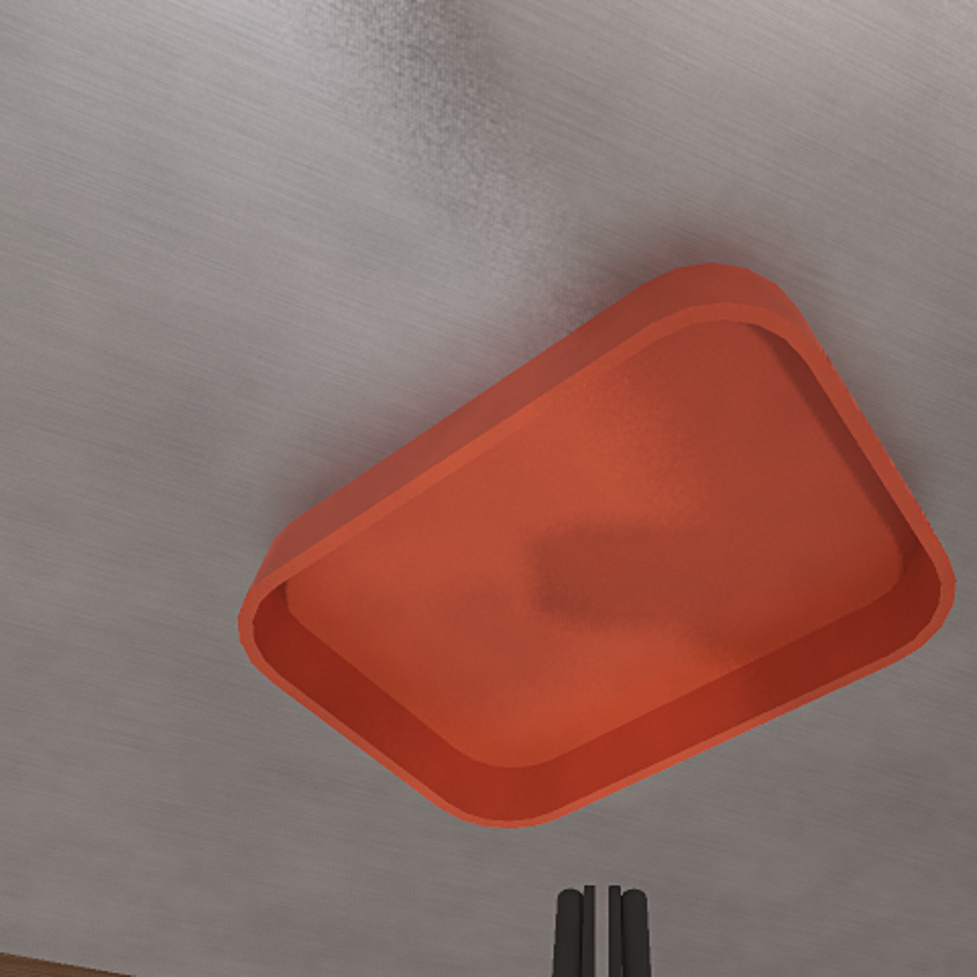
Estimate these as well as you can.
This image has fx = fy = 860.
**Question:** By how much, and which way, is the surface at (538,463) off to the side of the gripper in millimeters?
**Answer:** 15 left

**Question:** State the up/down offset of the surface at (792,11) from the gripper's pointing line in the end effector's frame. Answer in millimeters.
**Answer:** 118 up

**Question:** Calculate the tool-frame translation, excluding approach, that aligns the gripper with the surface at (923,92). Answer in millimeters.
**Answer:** 61 right; 105 up

